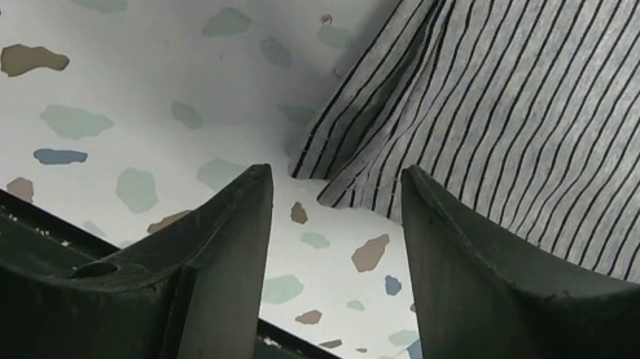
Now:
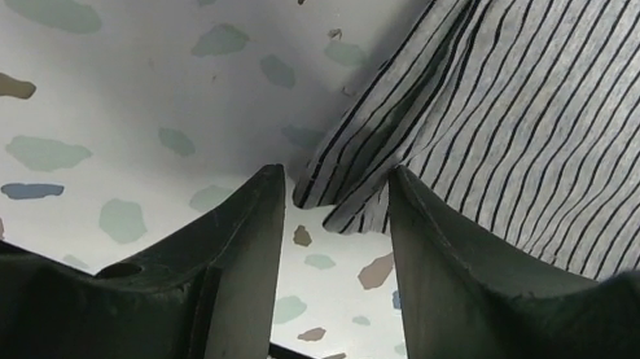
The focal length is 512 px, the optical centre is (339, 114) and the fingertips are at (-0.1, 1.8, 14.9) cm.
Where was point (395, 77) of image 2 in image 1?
[378, 56]
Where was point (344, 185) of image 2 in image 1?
[336, 160]
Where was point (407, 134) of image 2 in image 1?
[392, 112]
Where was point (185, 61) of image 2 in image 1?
[197, 41]
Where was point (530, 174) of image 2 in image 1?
[509, 157]
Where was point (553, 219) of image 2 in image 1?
[535, 204]
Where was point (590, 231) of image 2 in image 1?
[571, 218]
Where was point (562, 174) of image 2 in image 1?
[540, 158]
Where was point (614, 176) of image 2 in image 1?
[590, 163]
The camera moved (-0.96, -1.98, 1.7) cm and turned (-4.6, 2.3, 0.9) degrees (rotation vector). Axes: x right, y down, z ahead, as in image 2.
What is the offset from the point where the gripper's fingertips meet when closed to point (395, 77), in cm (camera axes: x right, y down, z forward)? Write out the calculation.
In image 1: (378, 56)
Lens distortion: small
Without the rotation = (378, 56) rotated by (4.6, -2.3, -0.9) degrees = (356, 14)
Shift in y = 14 − 77 = -63 px
Pixels from centre = 14 − 114 = -100 px
Depth = (focal length × move down − pixels from centre × move ahead) ÷ shift = (512 × (-1.98) − (-100) × 1.7) ÷ (-63) = (-1013.76 − (-170)) ÷ (-63) = -843.76 ÷ (-63) = 13.4 cm
Right of the camera = (x − centre x) × depth ÷ focal length = (395 − 339) × 13.4 ÷ 512 = 1.5 cm
Down from the camera = (y − centre y) × depth ÷ focal length = (77 − 114) × 13.4 ÷ 512 = -1.0 cm
From the fingertips = (right, down, depth) − fingertips = (1.5, -1.0, 13.4) − (-0.1, 1.8, 14.9) = (1.6, -2.8, -1.5) cm
Between the fingers? no
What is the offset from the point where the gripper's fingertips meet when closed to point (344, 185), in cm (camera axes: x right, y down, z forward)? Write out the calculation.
In image 1: (336, 160)
Lens distortion: small
Without the rotation = (336, 160) rotated by (4.6, -2.3, -0.9) degrees = (316, 119)
Shift in y = 119 − 185 = -66 px
Pixels from centre = 119 − 114 = 5 px
Depth = (focal length × move down − pixels from centre × move ahead) ÷ shift = (512 × (-1.98) − 5 × 1.7) ÷ (-66) = (-1013.76 − 8.5) ÷ (-66) = -1022.26 ÷ (-66) = 15.5 cm
Right of the camera = (x − centre x) × depth ÷ focal length = (344 − 339) × 15.5 ÷ 512 = 0.2 cm
Down from the camera = (y − centre y) × depth ÷ focal length = (185 − 114) × 15.5 ÷ 512 = 2.1 cm
From the fingertips = (right, down, depth) − fingertips = (0.2, 2.1, 15.5) − (-0.1, 1.8, 14.9) = (0.3, 0.3, 0.6) cm
Between the fingers? yes
